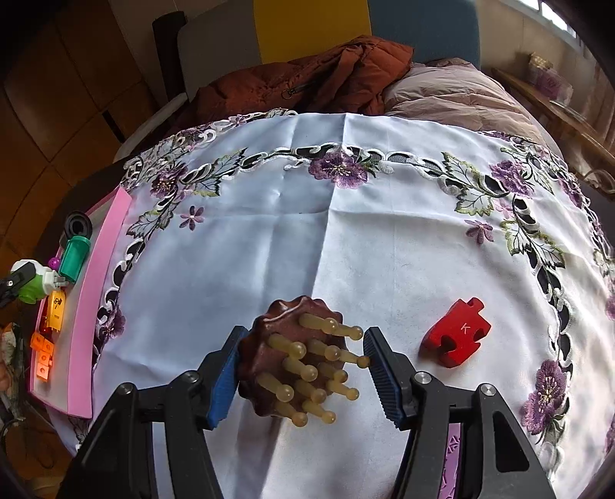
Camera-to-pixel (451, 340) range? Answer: The depth is 11.8 cm.
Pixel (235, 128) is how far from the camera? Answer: I'd say 30.5 cm.
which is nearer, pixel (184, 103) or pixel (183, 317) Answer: It's pixel (183, 317).
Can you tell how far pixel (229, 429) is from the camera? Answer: Estimated at 12.0 cm.
